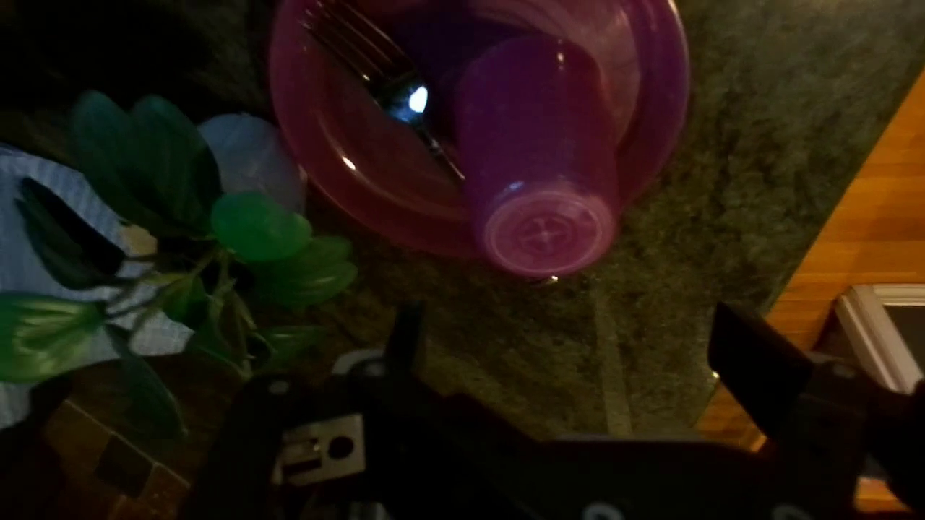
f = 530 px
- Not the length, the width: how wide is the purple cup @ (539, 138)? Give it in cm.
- 6.1 cm.
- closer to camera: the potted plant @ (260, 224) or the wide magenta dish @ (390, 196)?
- The potted plant.
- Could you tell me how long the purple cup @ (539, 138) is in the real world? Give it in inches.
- 4.0 in.
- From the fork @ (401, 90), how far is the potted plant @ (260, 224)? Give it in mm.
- 93 mm.
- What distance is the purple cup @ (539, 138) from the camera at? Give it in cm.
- 19.4 cm.
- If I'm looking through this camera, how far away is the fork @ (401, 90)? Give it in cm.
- 24.1 cm.
